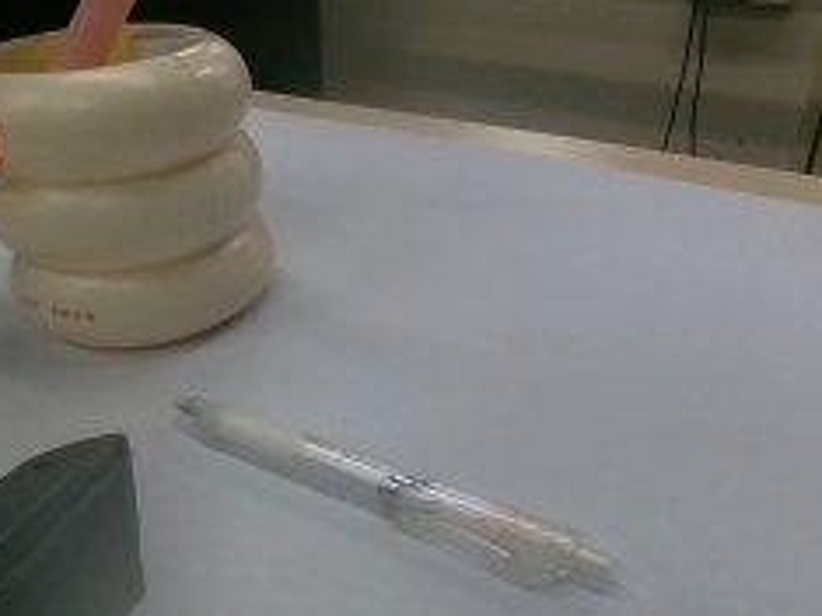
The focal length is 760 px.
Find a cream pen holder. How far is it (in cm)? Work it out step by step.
Position in the image: (110, 145)
Endpoints: (94, 70), (130, 344)
Size in pixels = √((130 - 94)² + (344 - 70)²) = 276 px
Actual size ≈ 9.1 cm
Depth = focal length · actual size / size in pixels = 760 · 9.1 / 276 = 25.1 cm
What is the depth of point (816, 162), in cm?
136.0
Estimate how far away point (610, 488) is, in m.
0.217
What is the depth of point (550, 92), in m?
1.482
